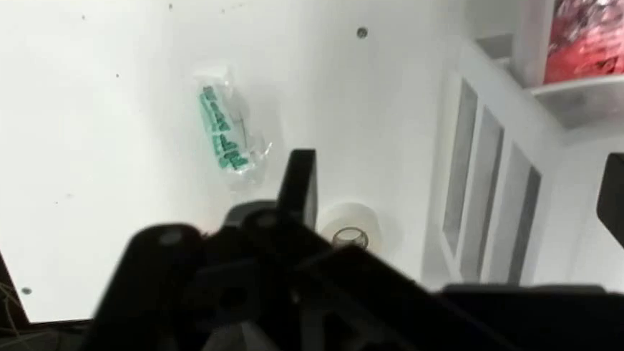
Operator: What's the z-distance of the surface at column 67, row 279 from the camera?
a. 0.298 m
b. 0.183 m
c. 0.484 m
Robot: c
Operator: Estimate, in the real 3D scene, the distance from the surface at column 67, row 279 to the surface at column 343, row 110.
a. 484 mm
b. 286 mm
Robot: b
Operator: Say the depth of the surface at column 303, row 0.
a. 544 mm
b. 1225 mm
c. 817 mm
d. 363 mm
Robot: d
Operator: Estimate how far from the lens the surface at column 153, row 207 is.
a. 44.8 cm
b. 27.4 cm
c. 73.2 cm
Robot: a
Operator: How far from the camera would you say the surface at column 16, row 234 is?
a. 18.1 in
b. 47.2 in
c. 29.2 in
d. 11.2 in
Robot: a
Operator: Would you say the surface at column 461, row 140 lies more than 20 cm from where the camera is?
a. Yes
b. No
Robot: a
